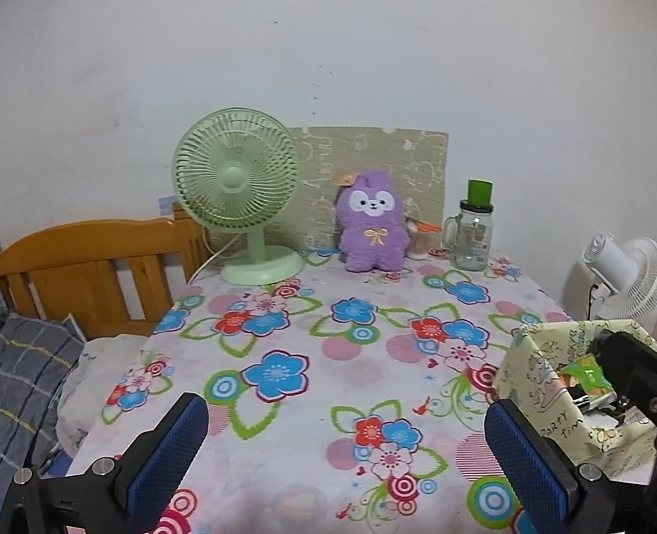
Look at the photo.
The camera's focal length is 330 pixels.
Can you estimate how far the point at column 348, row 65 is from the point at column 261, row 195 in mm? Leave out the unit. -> 369
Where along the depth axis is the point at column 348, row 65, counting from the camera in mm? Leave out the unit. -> 628
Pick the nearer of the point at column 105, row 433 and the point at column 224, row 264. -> point at column 105, row 433
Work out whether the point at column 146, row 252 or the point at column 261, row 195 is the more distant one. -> point at column 146, row 252
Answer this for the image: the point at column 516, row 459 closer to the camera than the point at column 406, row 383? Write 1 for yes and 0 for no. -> 1
